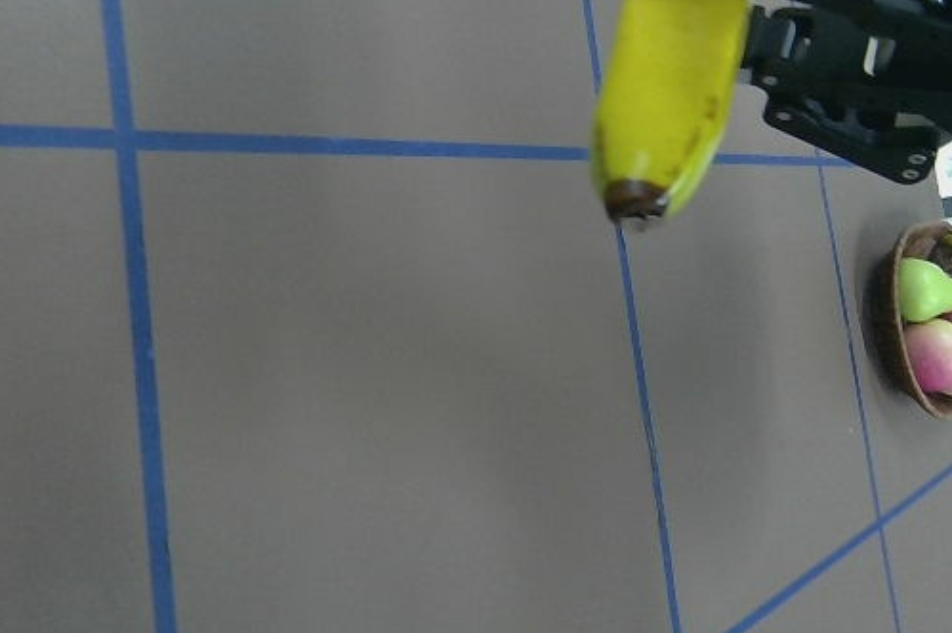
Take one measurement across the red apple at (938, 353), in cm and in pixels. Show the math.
True size ≈ 7.8 cm
Opposite edges: (931, 321), (946, 390)
Apparent size = √((946 - 931)² + (390 - 321)²) = 71 px
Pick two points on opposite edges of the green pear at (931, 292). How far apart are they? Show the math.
True size ≈ 5.9 cm
Opposite edges: (931, 264), (931, 317)
Apparent size = 317 - 264 = 53 px
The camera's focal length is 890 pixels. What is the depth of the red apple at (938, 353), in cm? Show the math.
Distance = focal length · true size / apparent size = 890 · 7.8 / 71 = 97.8 cm
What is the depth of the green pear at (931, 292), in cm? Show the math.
Distance = focal length · true size / apparent size = 890 · 5.9 / 53 = 99.1 cm
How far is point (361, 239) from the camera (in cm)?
51.2
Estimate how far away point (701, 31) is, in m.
0.27
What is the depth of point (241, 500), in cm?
43.4
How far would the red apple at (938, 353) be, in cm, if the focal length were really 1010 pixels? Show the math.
Distance = focal length · true size / apparent size = 1010 · 7.8 / 71 = 111.0 cm
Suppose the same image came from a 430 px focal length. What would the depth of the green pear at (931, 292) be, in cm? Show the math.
Distance = focal length · true size / apparent size = 430 · 5.9 / 53 = 47.9 cm
